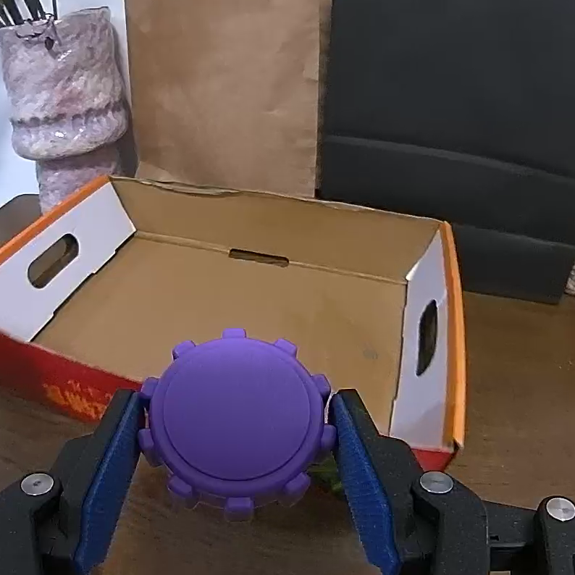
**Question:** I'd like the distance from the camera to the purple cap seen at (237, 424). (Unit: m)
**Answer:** Around 0.104 metres.

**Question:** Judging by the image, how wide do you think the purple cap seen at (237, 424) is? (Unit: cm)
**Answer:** Something like 5.0 centimetres.

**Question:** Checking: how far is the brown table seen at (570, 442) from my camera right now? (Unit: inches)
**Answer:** Maybe 9.0 inches.

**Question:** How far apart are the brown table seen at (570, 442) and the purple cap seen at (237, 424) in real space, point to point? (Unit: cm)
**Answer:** roughly 27.4 centimetres

